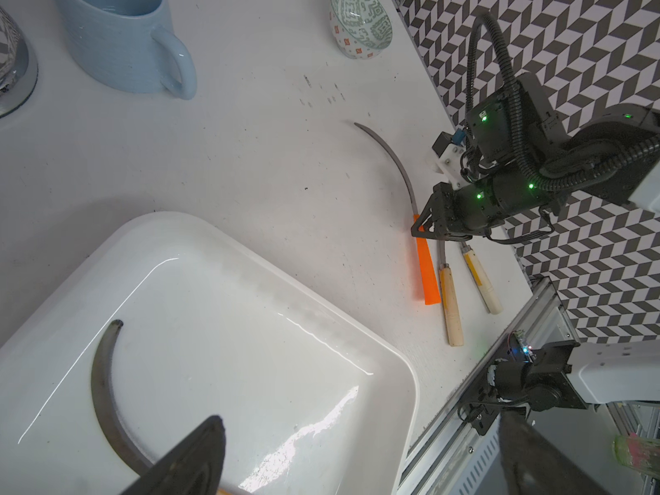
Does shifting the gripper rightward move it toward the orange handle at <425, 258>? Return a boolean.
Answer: True
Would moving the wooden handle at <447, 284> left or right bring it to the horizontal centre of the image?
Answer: Left
